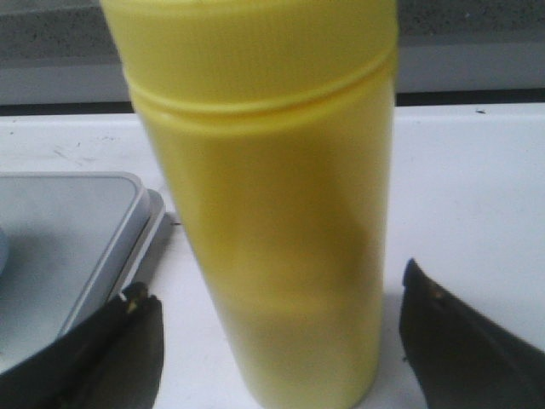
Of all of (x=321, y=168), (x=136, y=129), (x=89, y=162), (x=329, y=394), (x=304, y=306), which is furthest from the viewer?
(x=136, y=129)

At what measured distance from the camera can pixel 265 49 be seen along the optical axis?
0.07 metres

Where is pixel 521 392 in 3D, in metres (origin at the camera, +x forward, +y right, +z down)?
(0.063, 0.038, 0.029)

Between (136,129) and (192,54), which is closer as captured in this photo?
(192,54)

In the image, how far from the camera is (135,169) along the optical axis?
320 millimetres

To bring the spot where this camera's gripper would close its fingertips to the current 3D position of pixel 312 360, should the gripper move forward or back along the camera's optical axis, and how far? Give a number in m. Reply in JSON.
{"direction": "forward", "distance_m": 0.025}

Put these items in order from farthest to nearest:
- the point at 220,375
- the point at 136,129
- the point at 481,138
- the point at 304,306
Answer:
the point at 136,129, the point at 481,138, the point at 220,375, the point at 304,306

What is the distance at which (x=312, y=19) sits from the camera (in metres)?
0.07

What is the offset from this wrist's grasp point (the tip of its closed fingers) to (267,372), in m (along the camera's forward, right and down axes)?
(0.034, -0.004, 0.032)

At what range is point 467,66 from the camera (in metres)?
0.30

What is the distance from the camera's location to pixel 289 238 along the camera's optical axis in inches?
4.03

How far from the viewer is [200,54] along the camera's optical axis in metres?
0.07

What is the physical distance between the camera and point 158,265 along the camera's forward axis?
9.61 inches

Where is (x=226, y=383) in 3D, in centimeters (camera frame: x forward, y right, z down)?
(18.7, -1.9, 8.3)

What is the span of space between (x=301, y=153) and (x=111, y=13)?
4.7cm

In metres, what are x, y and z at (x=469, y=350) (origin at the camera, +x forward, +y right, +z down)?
(0.079, 0.037, 0.029)

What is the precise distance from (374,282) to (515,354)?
0.215 ft

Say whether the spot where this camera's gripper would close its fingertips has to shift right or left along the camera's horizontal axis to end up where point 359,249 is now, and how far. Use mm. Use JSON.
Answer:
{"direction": "right", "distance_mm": 22}

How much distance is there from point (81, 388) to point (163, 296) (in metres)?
0.16

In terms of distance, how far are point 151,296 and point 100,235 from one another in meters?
0.12

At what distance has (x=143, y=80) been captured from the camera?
88 mm

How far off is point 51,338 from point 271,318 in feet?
0.34

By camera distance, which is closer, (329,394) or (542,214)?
(329,394)

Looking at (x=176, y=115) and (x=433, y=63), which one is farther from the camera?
(x=433, y=63)

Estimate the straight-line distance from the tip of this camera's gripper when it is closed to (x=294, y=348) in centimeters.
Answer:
2.7

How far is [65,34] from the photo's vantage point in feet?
1.10

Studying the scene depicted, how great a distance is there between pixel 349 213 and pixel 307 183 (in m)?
0.02
